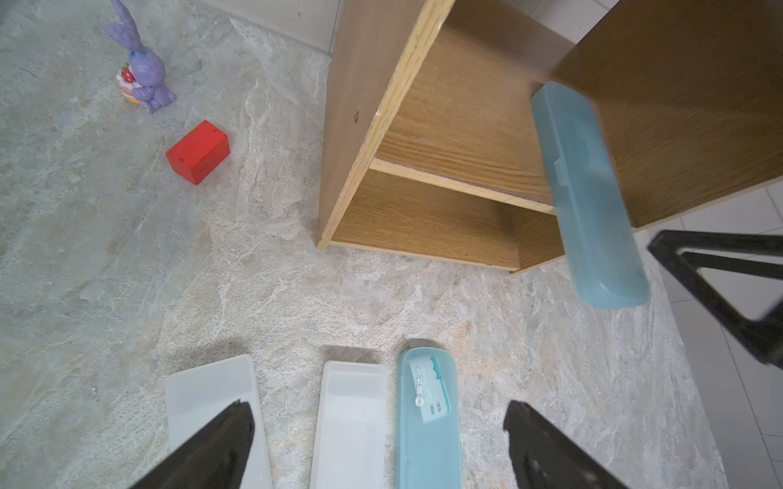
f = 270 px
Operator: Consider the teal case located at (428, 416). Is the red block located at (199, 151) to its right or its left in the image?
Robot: left
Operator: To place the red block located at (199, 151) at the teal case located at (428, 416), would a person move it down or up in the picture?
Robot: down
